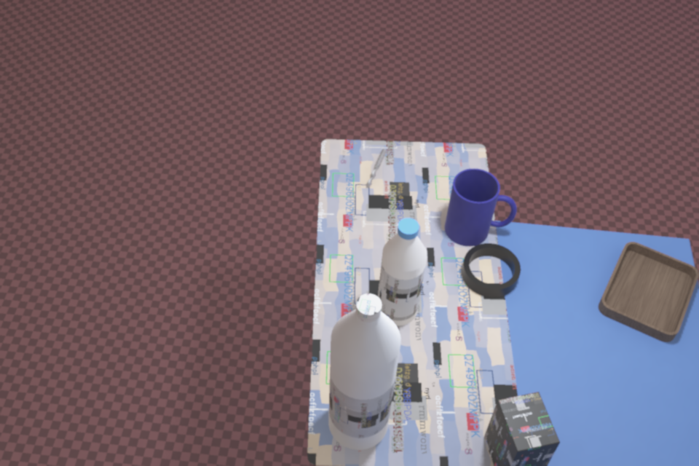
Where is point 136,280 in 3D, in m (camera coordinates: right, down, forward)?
(-0.649, 0.145, 2.500)

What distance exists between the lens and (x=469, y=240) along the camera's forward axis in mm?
1407

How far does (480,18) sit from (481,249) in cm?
220.2

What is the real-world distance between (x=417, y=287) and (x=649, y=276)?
42.8cm

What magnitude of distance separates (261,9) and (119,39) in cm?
58.0

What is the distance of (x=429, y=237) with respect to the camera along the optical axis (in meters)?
1.430

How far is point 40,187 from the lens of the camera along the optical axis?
2.722 m

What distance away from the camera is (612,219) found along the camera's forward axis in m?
2.714

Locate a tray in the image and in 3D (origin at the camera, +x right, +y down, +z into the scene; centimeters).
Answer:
(649,291), at (50.0, 9.8, 136.9)

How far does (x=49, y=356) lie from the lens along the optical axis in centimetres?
232.8

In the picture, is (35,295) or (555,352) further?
(35,295)

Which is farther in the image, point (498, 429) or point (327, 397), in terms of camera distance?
point (327, 397)

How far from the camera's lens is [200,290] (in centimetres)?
248.4

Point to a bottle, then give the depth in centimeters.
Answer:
(362,374), 100.9 centimeters

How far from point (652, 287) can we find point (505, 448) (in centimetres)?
44.7

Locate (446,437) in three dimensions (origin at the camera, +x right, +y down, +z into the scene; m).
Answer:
(0.142, 0.298, 1.198)

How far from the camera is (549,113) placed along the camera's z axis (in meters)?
3.024

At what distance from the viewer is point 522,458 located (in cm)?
108.5

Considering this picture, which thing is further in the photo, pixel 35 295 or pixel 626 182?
pixel 626 182
